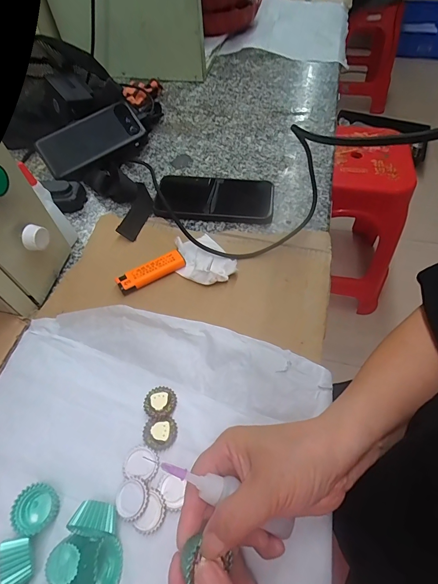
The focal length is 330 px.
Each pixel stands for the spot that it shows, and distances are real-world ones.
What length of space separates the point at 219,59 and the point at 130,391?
0.774 metres

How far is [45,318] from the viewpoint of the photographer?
35.4 centimetres

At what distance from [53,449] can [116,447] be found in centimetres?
5.6

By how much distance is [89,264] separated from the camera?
0.392 m

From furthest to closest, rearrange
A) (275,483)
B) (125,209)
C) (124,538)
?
(125,209), (124,538), (275,483)

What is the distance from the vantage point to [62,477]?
27.5cm

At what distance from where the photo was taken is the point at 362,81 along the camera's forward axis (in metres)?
2.031

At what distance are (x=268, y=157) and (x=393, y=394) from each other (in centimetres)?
40.7

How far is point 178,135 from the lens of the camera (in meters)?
0.576

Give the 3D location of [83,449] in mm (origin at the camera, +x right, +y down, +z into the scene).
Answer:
(-117, 136, 285)

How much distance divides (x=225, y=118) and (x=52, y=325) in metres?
0.475

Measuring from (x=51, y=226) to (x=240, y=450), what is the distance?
31.9 cm

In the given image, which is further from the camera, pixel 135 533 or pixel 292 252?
pixel 292 252

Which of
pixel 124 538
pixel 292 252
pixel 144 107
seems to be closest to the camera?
pixel 124 538

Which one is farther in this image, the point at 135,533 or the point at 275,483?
the point at 135,533

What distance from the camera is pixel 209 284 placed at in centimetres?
37.2

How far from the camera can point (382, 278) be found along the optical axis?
104.7cm

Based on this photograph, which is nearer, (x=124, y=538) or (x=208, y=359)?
(x=124, y=538)

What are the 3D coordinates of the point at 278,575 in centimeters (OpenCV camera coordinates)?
(4.3, 20.6, 24.1)

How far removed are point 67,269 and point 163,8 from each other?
525 mm

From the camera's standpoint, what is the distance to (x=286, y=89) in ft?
2.176

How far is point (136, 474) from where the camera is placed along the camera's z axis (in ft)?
0.875

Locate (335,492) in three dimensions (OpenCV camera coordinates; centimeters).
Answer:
(7.7, 13.3, 21.9)
